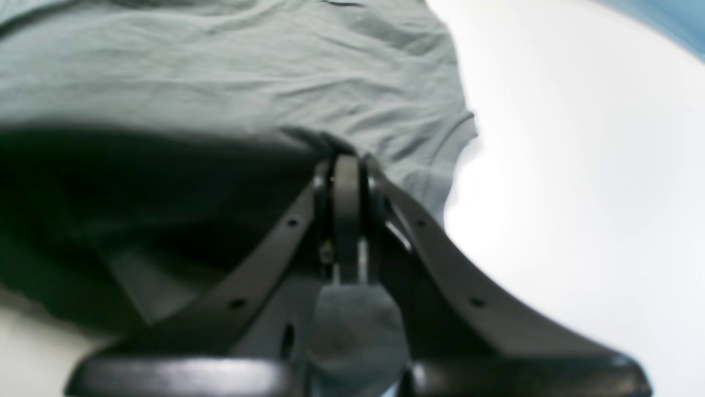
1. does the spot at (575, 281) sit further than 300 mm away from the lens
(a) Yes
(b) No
(b)
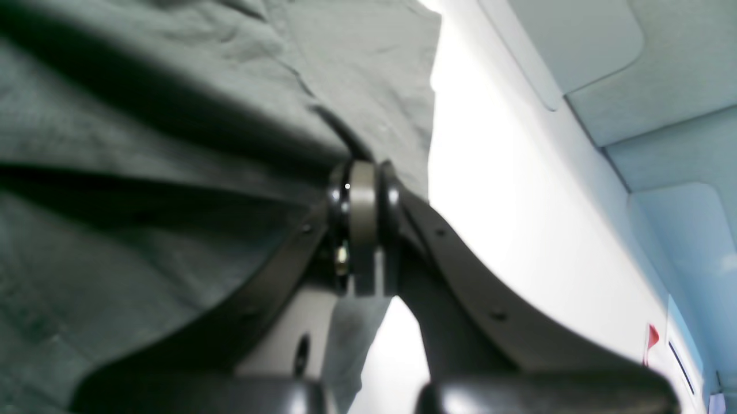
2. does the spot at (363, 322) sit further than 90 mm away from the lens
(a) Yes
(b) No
(a)
